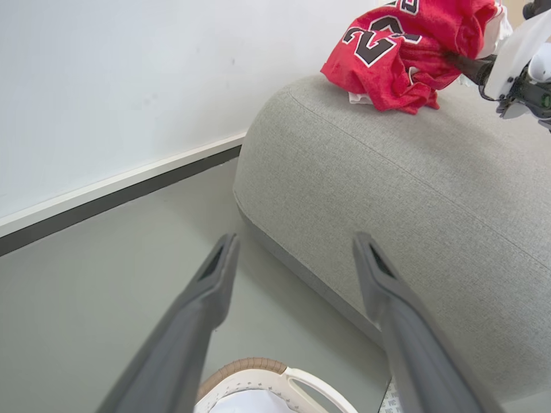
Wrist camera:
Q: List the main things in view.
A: red garment, grey upholstered seat, basket, wall, floor, gripper fingers, part of another robot arm
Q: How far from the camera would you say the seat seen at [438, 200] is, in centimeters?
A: The camera sees the seat seen at [438, 200] at a depth of 31.7 centimeters.
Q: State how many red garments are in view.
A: one
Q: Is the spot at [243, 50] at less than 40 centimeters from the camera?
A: no
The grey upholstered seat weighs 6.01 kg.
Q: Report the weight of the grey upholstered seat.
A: 6.01 kg
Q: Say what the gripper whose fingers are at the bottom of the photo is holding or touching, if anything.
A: The gripper at the bottom is not holding or touching anything.
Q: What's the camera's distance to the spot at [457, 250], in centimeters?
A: The range from the camera to the spot at [457, 250] is 30.6 centimeters.
